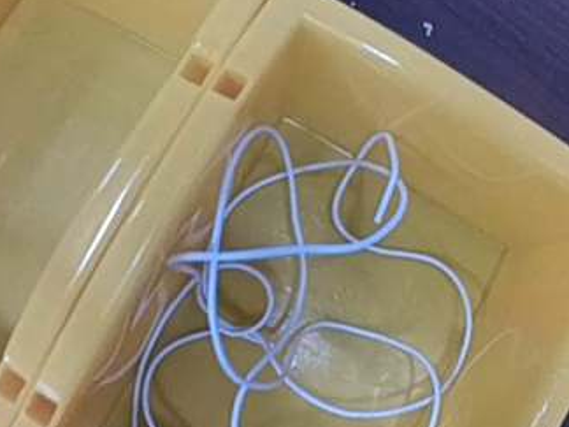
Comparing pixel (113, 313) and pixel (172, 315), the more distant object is pixel (172, 315).
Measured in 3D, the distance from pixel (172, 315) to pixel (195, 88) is 9 cm.
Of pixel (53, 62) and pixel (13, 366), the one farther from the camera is pixel (53, 62).
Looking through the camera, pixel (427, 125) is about 16 cm away.
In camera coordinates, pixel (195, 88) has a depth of 14 cm.
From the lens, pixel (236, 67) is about 14 cm away.
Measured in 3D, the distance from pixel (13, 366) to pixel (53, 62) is 13 cm.
